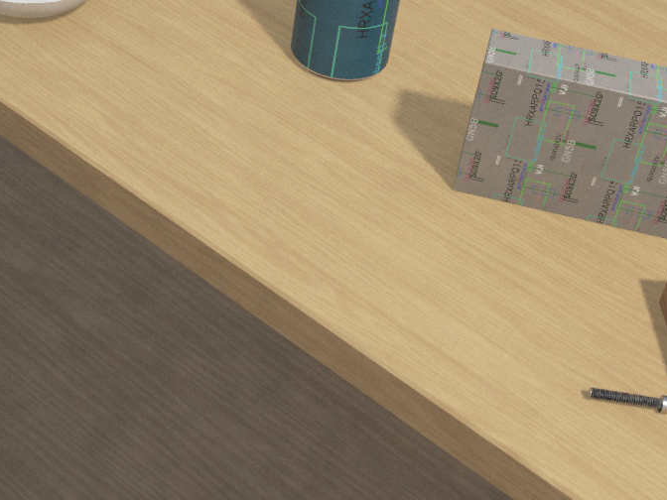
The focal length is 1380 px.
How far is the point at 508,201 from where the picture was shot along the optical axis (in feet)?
2.738

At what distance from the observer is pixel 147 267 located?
202.1 cm

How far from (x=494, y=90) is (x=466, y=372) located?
0.168 m

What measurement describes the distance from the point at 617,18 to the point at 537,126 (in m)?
0.259

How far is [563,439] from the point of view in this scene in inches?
27.46

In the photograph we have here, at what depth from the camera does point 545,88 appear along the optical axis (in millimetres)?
780

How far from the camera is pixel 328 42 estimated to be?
2.905 ft

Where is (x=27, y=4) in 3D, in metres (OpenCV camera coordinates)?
(-0.194, -0.156, 0.876)

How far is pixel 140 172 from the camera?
0.810m

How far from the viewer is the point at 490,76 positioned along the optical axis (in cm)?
78.1

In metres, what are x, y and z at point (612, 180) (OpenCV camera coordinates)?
(0.163, -0.041, 0.810)

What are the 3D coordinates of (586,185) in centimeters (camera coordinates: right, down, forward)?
(14.8, -3.8, 81.6)

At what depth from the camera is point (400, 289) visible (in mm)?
765

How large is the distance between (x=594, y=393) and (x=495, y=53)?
202 millimetres

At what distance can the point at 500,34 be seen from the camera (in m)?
0.800
